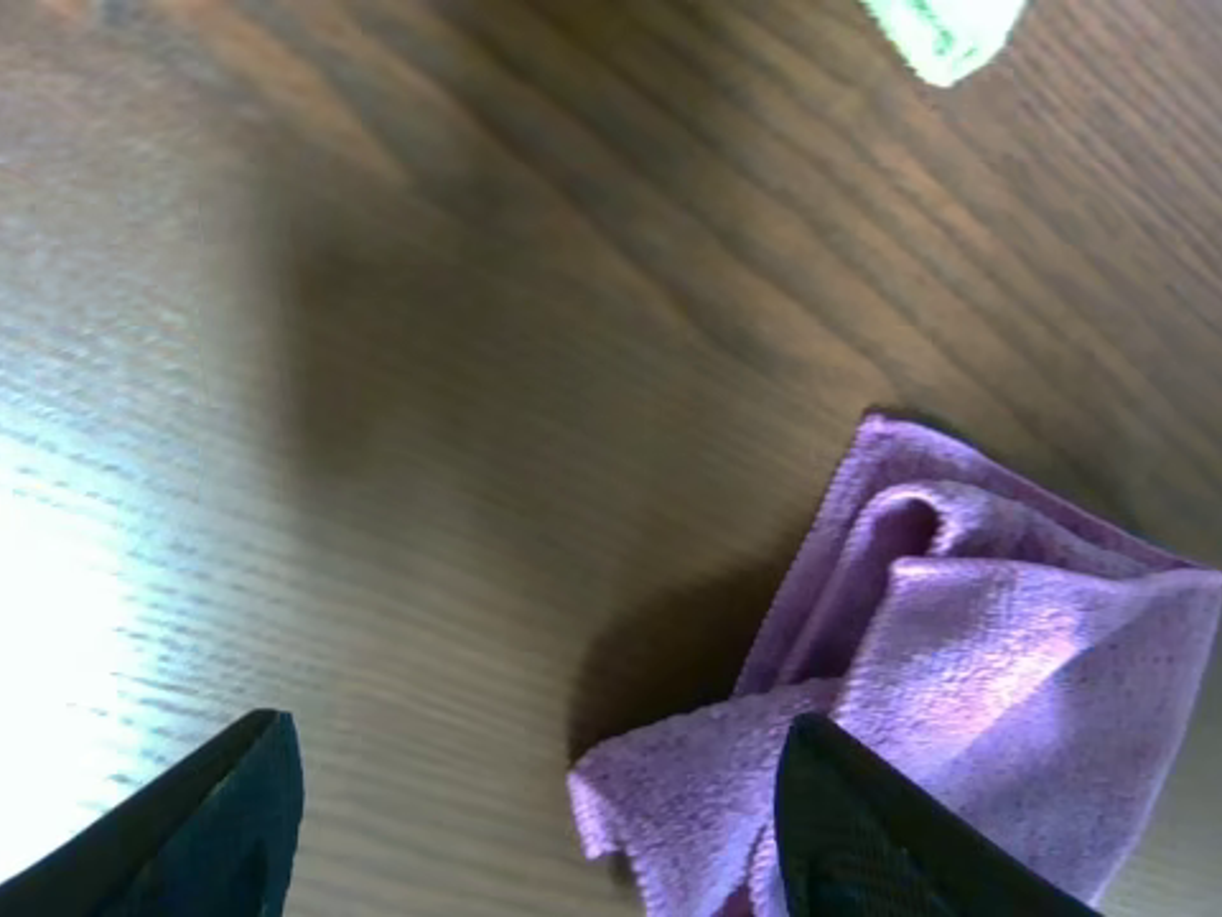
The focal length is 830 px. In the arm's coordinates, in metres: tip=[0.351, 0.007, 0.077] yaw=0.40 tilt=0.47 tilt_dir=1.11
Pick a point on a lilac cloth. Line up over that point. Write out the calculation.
Lilac cloth: pixel (986, 625)
Going straight down, the gripper lands at: (376, 556)
Gap right in the picture ~ 0.129 m
Gap up in the picture ~ -0.016 m
Picture right, in the arm's axes = (cos(yaw), sin(yaw)) = (cos(0.40), sin(0.40)) = (0.921, 0.389)
Picture up, in the arm's axes = (-sin(yaw), cos(yaw)) = (-0.389, 0.921)
Move = gap right * picture right + gap up * picture up = 0.129 * (0.921, 0.389) + (-0.016) * (-0.389, 0.921) = (0.125, 0.035) m
New position = tip + move = (0.351, 0.007) + (0.125, 0.035) = (0.476, 0.042) m
Distance to move = sqrt(0.125**2 + 0.035**2) = 0.130 m
Lined up already (within 0.02 m)? 0.130 >= 0.02, so no
